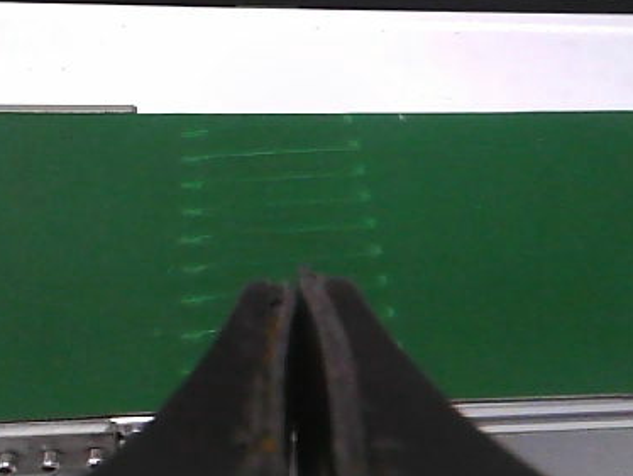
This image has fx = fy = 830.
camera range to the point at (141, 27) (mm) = 525
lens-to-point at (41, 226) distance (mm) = 330
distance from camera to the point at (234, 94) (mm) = 492
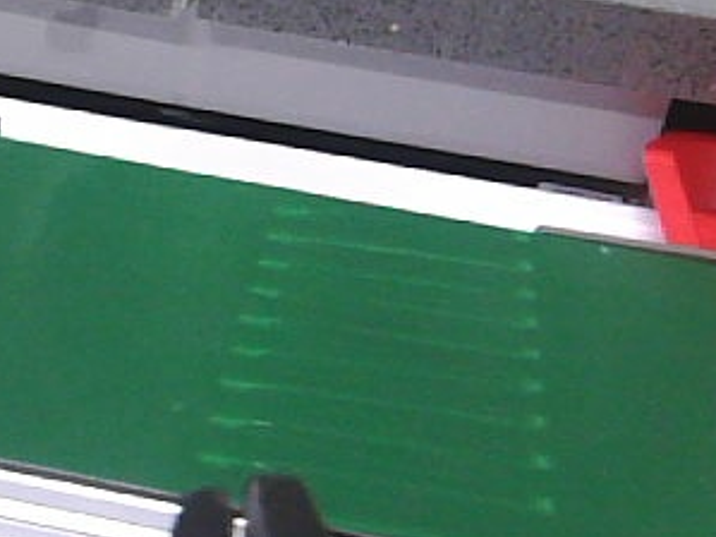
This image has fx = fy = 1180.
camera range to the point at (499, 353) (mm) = 319
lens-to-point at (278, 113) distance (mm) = 564
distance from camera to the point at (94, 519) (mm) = 254
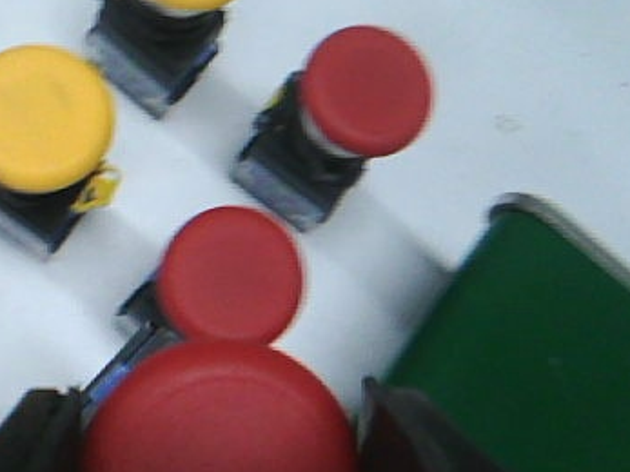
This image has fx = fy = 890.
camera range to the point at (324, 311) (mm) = 309
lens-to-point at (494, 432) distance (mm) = 240
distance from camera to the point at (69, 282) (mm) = 283
